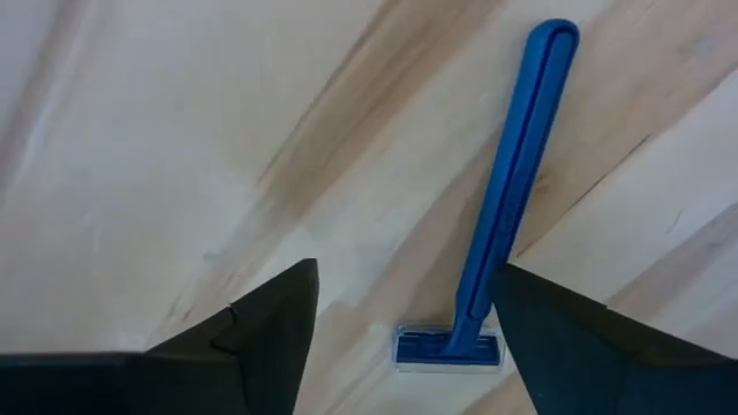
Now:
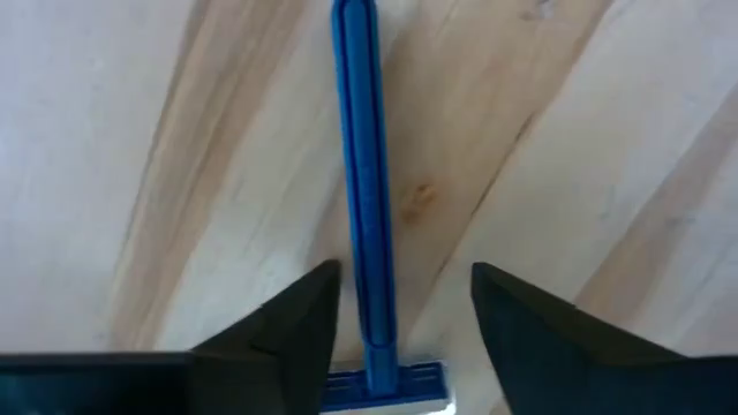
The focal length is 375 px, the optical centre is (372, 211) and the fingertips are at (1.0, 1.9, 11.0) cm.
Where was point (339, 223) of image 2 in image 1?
[461, 194]
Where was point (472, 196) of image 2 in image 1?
[576, 192]
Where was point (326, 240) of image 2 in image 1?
[442, 209]
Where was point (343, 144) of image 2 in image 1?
[501, 140]
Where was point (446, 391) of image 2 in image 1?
[499, 359]
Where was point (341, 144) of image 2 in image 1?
[496, 135]
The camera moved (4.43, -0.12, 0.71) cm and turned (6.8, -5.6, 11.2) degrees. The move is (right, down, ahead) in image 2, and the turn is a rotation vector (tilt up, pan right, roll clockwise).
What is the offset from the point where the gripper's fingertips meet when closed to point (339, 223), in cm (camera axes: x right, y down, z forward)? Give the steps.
In image 1: (461, 194)
Lens distortion: small
With the camera's turn undone = (461, 194) rotated by (-6.8, 5.6, -11.2) degrees = (500, 217)
Shift in x = 500 − 339 = 161 px
Pixels from centre = 500 − 372 = 128 px
Depth = (focal length × move right − pixels from centre × move ahead) ÷ shift = (375 × 4.43 − 128 × 0.71) ÷ 161 = (1661.25 − 90.88) ÷ 161 = 1570.37 ÷ 161 = 9.8 cm
Right of the camera = (x − centre x) × depth ÷ focal length = (339 − 372) × 9.8 ÷ 375 = -0.9 cm
Down from the camera = (y − centre y) × depth ÷ focal length = (223 − 211) × 9.8 ÷ 375 = 0.3 cm
From the fingertips = (right, down, depth) − fingertips = (-0.9, 0.3, 9.8) − (1.0, 1.9, 11.0) = (-1.9, -1.6, -1.2) cm
If I closed now, would that point be between the fingertips? no
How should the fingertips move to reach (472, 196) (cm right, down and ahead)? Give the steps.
In image 1: (576, 192)
Lens distortion: small
With the camera's turn undone = (576, 192) rotated by (-6.8, 5.6, -11.2) degrees = (621, 191)
Shift in x = 621 − 472 = 149 px
Pixels from centre = 621 − 372 = 249 px
Depth = (focal length × move right − pixels from centre × move ahead) ÷ shift = (375 × 4.43 − 249 × 0.71) ÷ 149 = (1661.25 − 176.79) ÷ 149 = 1484.46 ÷ 149 = 10.0 cm
Right of the camera = (x − centre x) × depth ÷ focal length = (472 − 372) × 10.0 ÷ 375 = 2.7 cm
Down from the camera = (y − centre y) × depth ÷ focal length = (196 − 211) × 10.0 ÷ 375 = -0.4 cm
From the fingertips = (right, down, depth) − fingertips = (2.7, -0.4, 10.0) − (1.0, 1.9, 11.0) = (1.7, -2.3, -1.0) cm
If I closed now, would that point be between the fingertips? no
